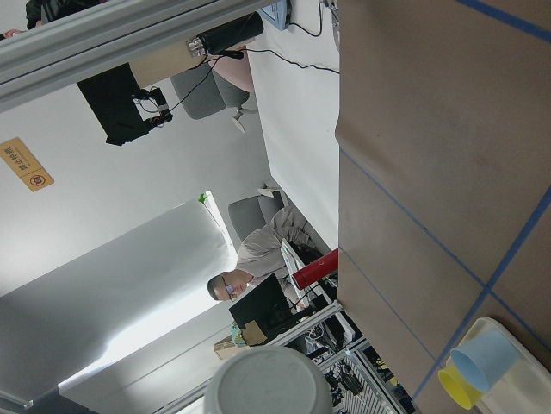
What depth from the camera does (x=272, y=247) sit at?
265.2 cm

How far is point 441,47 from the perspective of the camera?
19.03 inches

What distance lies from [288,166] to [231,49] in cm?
51.1

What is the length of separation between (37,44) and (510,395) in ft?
2.95

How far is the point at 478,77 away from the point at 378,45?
0.18 metres

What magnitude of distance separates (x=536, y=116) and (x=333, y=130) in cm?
69.5

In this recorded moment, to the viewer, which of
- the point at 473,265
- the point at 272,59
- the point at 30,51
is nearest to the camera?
the point at 30,51

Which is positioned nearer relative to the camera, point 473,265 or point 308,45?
point 473,265

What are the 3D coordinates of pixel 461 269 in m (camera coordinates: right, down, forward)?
(0.313, 0.108, 0.672)

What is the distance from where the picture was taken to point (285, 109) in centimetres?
133.5

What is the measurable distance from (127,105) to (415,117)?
3.031 feet

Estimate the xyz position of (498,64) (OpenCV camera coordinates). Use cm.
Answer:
(23.7, -15.1, 42.6)

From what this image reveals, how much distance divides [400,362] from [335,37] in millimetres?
928

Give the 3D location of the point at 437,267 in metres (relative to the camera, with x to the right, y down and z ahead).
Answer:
(0.300, 0.115, 0.741)

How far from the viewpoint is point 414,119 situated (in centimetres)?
59.3

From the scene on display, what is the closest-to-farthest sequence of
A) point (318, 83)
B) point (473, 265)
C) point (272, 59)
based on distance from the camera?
point (473, 265)
point (318, 83)
point (272, 59)

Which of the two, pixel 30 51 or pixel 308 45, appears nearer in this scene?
pixel 30 51

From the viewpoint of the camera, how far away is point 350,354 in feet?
6.44

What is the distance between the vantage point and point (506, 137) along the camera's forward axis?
0.46m

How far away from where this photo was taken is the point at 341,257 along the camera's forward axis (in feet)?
4.00

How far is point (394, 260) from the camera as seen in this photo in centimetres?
89.0

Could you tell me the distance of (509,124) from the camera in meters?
0.45
